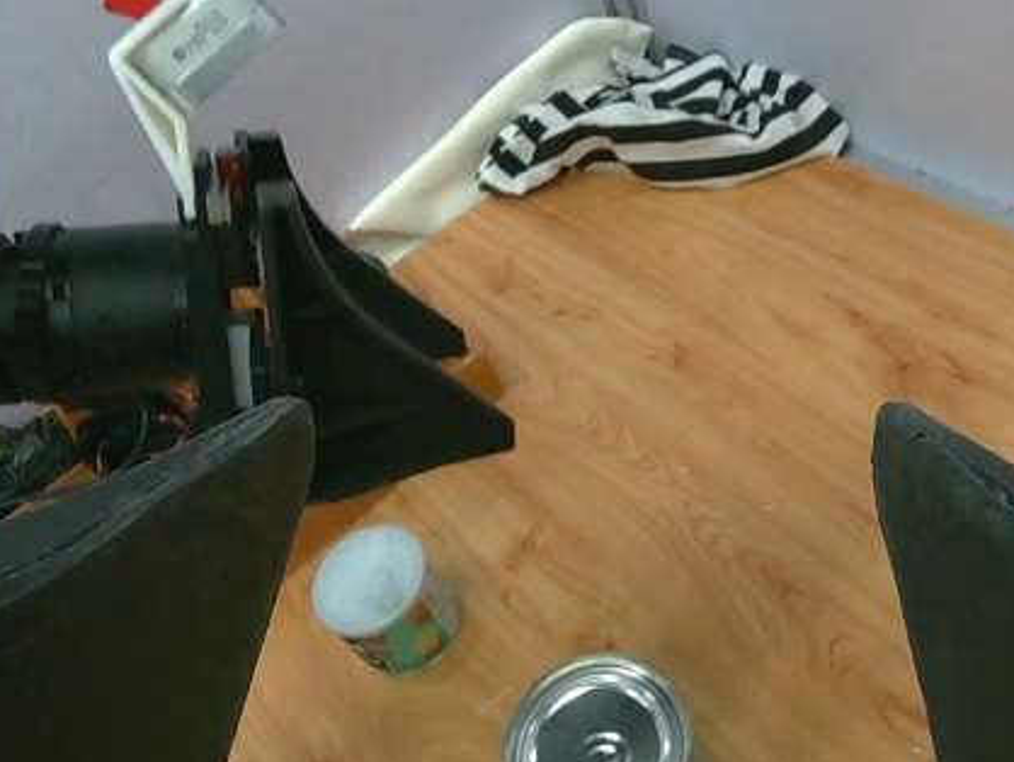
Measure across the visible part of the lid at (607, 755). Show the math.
Actual size ≈ 8.1 cm
Endpoints: (505, 755), (687, 755)
Size in the image = 687 − 505 = 182 px
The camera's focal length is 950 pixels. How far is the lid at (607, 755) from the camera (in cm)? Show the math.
Distance from the camera = focal length × actual size ÷ size in the image = 950 × 8.1 ÷ 182 = 42.3 cm
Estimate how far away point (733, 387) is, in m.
0.667
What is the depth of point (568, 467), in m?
0.653
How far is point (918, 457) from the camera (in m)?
0.129
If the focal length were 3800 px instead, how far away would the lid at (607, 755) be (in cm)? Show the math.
Distance from the camera = focal length × actual size ÷ size in the image = 3800 × 8.1 ÷ 182 = 169.1 cm
